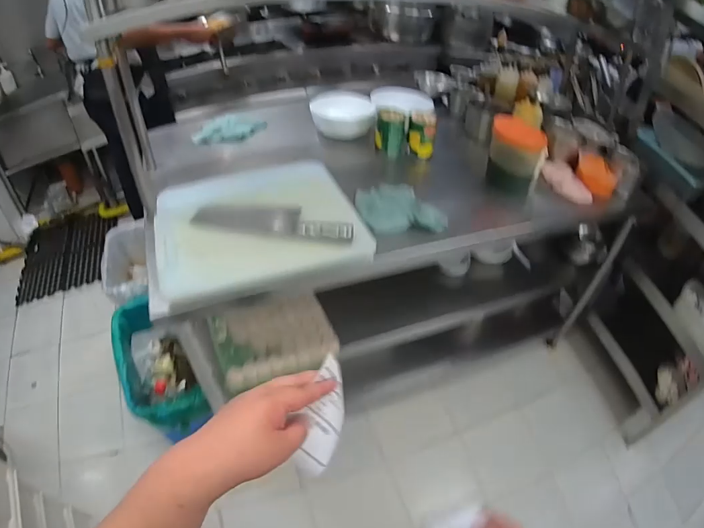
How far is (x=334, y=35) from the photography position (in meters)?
1.896

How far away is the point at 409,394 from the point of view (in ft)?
4.590

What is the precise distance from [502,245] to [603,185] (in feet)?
1.296

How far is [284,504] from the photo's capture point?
1135 mm

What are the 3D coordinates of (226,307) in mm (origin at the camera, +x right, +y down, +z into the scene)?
(-324, 111, 1036)

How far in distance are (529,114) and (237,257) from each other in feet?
2.690

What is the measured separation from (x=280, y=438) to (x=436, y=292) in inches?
40.56

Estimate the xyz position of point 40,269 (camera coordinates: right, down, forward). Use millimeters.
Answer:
(-1645, -33, 1753)

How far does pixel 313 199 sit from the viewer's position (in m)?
0.836

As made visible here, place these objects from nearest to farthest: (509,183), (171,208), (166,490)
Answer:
(166,490) < (171,208) < (509,183)

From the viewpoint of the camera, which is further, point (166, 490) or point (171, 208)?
point (171, 208)

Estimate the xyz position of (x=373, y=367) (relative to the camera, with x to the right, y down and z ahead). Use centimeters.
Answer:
(8.0, 35.9, 141.7)

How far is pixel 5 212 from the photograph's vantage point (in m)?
1.610

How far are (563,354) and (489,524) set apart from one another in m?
1.319

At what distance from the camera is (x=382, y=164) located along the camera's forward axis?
107.1 cm

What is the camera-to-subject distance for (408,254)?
797 mm

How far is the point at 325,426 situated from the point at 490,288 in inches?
42.81

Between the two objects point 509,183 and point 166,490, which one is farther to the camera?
point 509,183

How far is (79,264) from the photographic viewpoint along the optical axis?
179.2cm

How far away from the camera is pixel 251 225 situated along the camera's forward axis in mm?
759

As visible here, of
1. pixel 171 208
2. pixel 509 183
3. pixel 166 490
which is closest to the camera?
pixel 166 490

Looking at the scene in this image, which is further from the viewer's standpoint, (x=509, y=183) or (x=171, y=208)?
(x=509, y=183)

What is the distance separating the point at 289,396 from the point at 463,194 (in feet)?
3.112
